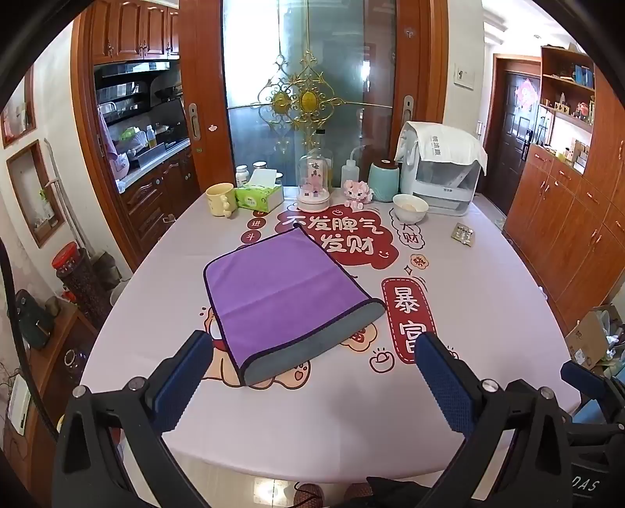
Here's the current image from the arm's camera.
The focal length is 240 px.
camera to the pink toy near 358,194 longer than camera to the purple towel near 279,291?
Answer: yes
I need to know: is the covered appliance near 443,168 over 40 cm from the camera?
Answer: yes
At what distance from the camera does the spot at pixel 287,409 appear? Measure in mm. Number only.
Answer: 318
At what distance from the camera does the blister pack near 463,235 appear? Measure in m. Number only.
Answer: 0.649
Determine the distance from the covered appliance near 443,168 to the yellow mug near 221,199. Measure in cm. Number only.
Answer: 70.9
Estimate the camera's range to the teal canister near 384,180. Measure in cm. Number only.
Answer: 74.2
